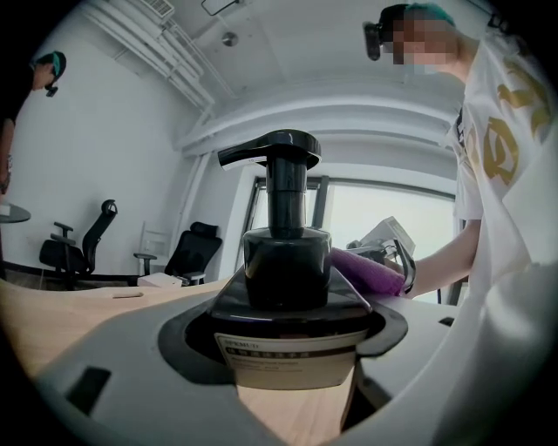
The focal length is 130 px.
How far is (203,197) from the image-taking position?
5.308 ft

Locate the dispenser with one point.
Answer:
(285, 270)

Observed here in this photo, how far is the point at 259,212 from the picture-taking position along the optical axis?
1644 mm

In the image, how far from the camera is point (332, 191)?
4.467 feet

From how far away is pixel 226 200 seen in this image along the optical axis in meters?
1.443

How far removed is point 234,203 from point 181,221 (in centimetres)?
75.1

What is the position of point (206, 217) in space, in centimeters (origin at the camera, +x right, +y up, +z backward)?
(-97.5, 7.4, -152.5)

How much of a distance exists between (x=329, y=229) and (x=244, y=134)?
4.247 feet

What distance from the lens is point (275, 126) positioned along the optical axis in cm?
101.0

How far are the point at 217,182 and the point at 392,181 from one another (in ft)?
6.685

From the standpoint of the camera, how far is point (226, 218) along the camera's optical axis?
1.397 m

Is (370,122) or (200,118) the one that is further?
(200,118)

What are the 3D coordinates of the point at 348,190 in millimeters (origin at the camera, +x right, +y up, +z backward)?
(695, 354, -1311)

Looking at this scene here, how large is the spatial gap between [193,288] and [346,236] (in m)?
1.289

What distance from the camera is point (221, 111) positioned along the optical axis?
1612 millimetres

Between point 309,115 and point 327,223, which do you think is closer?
point 309,115

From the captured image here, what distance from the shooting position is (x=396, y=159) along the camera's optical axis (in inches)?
34.40

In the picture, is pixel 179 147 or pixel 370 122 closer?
pixel 370 122
